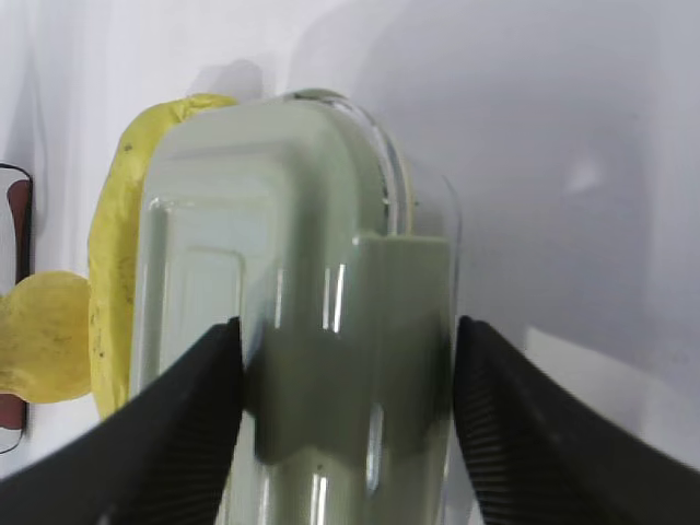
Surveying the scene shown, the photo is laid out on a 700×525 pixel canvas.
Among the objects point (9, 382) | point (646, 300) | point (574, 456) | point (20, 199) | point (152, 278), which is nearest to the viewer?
point (574, 456)

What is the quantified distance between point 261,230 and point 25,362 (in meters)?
0.23

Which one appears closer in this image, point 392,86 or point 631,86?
point 631,86

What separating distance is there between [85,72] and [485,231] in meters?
0.34

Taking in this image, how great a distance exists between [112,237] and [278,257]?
168mm

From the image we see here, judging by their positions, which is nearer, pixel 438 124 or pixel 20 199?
pixel 438 124

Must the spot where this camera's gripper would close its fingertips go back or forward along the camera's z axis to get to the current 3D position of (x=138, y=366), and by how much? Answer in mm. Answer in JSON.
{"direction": "forward", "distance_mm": 31}

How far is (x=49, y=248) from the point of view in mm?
423

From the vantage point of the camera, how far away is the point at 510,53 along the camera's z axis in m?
0.14

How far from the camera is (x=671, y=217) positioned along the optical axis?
4.50 inches

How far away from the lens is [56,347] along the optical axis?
0.28 meters

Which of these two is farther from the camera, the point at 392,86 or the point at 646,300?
the point at 392,86

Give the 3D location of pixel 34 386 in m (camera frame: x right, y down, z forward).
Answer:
(-0.167, 0.076, 0.285)

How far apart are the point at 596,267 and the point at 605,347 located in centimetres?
1.8

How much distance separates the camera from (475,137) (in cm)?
14.9

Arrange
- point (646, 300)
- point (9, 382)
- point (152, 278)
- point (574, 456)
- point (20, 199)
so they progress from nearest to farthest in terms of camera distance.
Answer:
point (574, 456) < point (646, 300) < point (152, 278) < point (9, 382) < point (20, 199)

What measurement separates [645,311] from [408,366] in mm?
56

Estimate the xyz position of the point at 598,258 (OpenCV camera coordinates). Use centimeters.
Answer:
(5.7, 0.4, 12.4)

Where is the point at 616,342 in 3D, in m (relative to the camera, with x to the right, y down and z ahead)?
(0.059, 0.022, 0.121)

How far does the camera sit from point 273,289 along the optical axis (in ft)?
0.34

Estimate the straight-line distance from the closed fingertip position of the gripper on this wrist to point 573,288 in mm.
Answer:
56

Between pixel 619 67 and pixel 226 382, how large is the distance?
0.358 ft

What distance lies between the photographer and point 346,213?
0.10m

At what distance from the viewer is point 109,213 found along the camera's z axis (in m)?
0.24

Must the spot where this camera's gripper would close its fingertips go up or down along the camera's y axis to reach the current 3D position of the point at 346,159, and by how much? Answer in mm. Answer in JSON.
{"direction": "up", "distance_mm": 41}

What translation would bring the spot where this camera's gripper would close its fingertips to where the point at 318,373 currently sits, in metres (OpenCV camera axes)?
(-0.005, -0.001, -0.022)

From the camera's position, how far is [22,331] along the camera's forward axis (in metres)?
0.28
